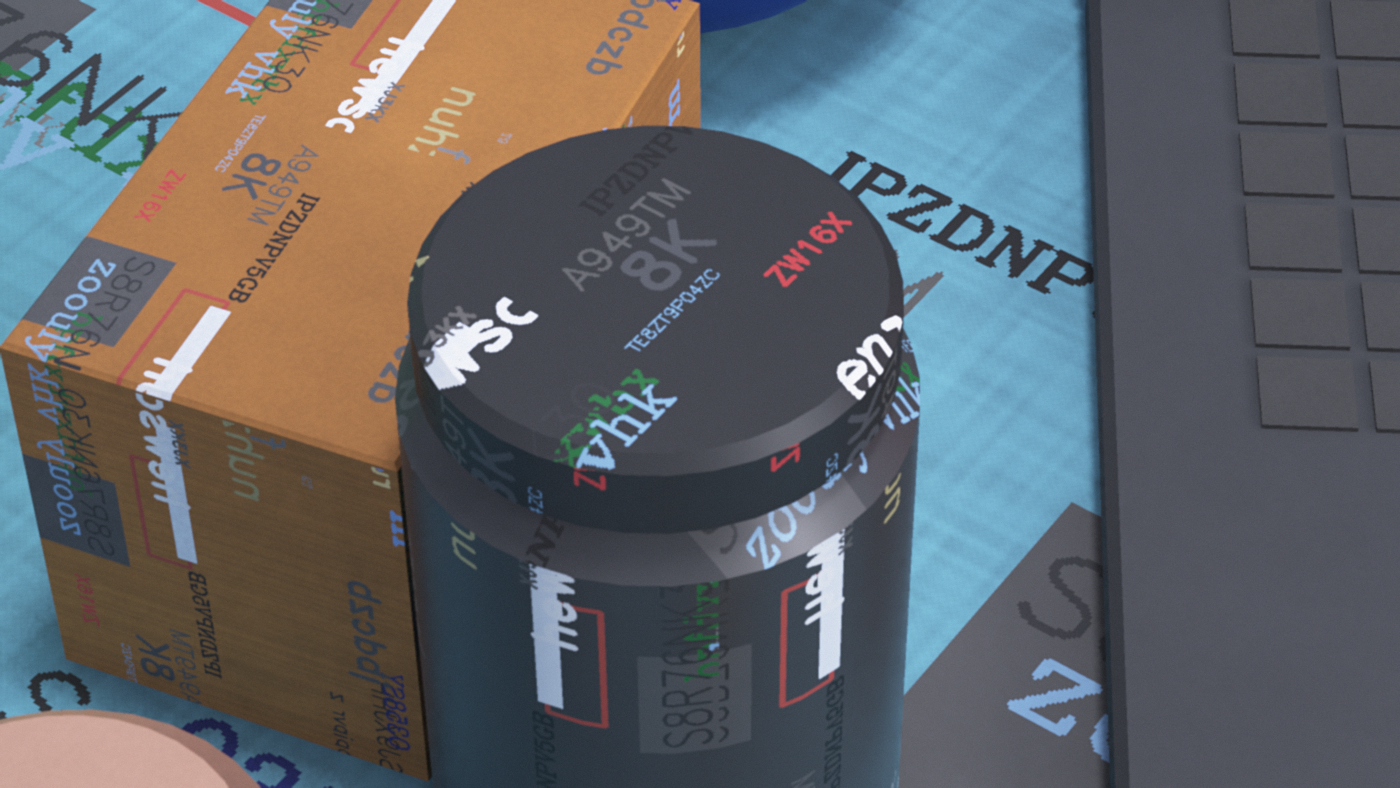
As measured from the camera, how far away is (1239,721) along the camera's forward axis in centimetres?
54.2

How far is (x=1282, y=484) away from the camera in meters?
0.58

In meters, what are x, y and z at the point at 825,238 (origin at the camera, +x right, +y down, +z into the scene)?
(0.017, -0.021, 0.467)

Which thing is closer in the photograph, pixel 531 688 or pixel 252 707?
pixel 531 688

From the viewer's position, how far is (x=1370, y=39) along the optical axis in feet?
2.14

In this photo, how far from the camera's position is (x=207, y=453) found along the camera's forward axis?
512 mm

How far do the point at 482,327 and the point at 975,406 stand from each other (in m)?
0.17

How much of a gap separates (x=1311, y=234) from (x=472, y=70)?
0.16m

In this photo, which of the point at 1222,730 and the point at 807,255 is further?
the point at 1222,730

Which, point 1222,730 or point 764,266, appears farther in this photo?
point 1222,730

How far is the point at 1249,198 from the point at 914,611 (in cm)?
10.7

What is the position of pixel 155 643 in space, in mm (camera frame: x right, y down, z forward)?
(-86, 39, 552)

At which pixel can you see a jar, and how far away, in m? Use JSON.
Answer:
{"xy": [660, 471], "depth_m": 0.440}

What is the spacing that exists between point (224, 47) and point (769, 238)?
23.3cm

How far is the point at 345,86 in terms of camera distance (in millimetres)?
553

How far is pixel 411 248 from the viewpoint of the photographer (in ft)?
1.73

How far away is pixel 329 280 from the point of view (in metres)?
0.52

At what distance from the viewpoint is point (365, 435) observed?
0.50 metres
